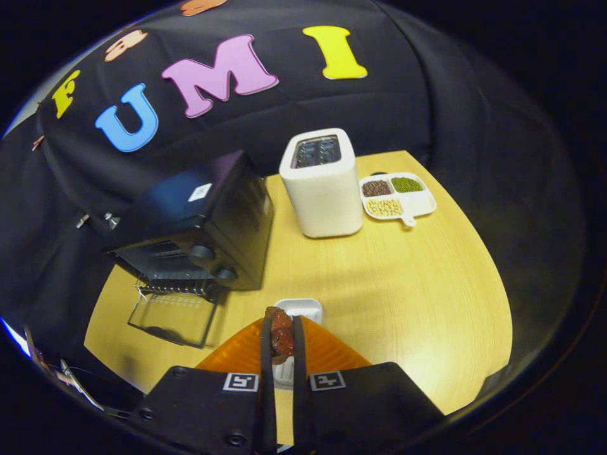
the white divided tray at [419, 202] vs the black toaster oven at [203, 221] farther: white divided tray
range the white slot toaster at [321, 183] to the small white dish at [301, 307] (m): 0.21
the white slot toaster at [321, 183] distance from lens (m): 0.30
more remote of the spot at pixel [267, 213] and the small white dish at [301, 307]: spot at pixel [267, 213]
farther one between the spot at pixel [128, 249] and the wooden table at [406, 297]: spot at pixel [128, 249]
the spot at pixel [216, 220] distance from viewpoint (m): 0.25
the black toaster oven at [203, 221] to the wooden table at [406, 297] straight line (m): 0.31
